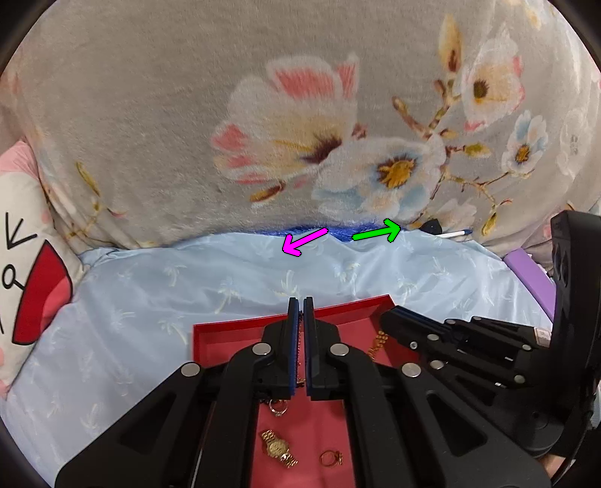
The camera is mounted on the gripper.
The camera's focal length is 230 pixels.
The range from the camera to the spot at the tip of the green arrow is 43.2 centimeters.
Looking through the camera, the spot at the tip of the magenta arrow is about 36.0 centimeters away.
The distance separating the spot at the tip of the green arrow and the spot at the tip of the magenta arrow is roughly 23.1 centimeters.
